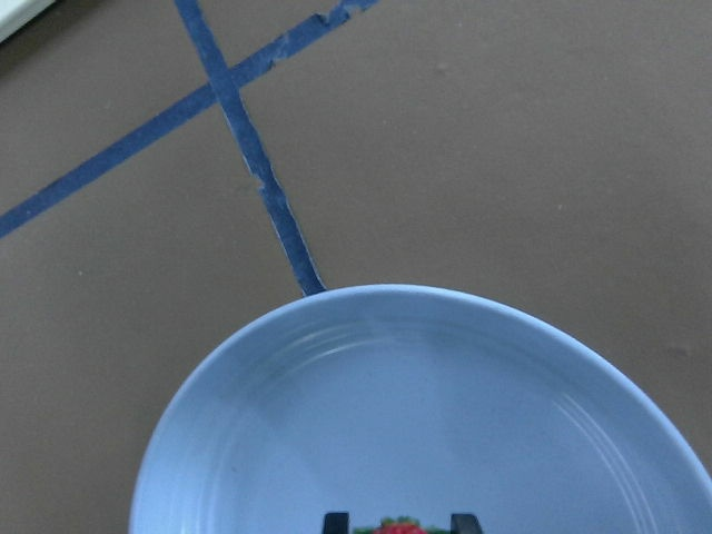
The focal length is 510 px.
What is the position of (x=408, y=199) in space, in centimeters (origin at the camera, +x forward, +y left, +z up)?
(19.4, -1.9, 2.5)

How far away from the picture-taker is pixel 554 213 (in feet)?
0.589

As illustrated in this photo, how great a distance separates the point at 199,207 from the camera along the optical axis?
219mm

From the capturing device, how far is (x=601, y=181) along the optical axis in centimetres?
17.6

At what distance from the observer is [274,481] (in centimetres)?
20.2

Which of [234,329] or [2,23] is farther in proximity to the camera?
[2,23]

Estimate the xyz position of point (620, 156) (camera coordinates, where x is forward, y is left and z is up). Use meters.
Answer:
(0.175, -0.089, 0.037)

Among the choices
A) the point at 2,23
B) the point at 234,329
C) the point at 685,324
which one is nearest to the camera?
the point at 685,324

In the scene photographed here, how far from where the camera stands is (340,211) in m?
0.201

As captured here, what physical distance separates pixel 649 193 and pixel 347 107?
112mm

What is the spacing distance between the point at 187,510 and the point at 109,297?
0.097 meters

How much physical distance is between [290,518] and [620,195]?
17.0 centimetres

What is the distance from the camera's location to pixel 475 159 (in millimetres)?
188

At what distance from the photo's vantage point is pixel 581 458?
0.564ft

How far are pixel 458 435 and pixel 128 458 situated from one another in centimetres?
14.6

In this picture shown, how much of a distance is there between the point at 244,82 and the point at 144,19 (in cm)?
6.0

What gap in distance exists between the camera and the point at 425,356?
0.185m

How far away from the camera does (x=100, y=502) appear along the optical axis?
0.754 ft

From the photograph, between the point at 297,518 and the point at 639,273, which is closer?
the point at 639,273

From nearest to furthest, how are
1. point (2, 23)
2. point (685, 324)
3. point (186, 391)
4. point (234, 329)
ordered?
point (685, 324) → point (186, 391) → point (234, 329) → point (2, 23)

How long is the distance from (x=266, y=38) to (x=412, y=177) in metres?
0.085

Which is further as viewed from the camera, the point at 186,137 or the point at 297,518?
the point at 186,137

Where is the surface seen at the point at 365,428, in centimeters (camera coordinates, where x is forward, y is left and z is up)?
(19.3, -0.3, -6.1)
